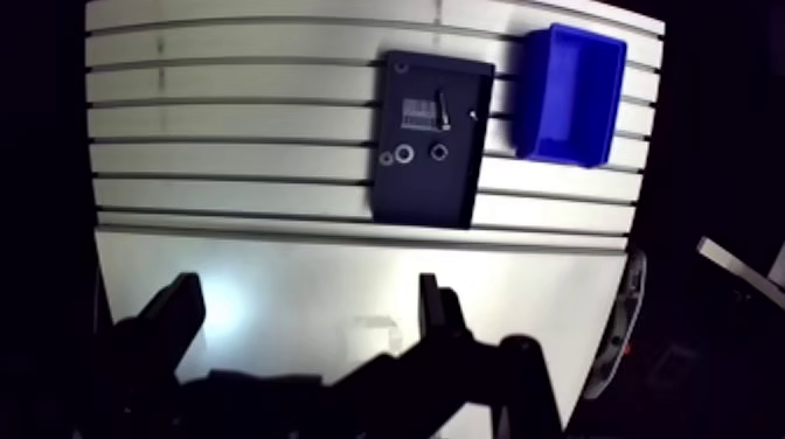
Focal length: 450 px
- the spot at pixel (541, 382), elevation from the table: 0.466 m
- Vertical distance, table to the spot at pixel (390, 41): 0.000 m
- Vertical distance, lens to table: 0.547 m
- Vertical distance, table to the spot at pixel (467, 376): 0.451 m
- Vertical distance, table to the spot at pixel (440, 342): 0.448 m
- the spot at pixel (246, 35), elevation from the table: 0.000 m
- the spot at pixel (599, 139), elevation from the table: 0.055 m
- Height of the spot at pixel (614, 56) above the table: 0.064 m
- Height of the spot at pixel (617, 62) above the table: 0.072 m
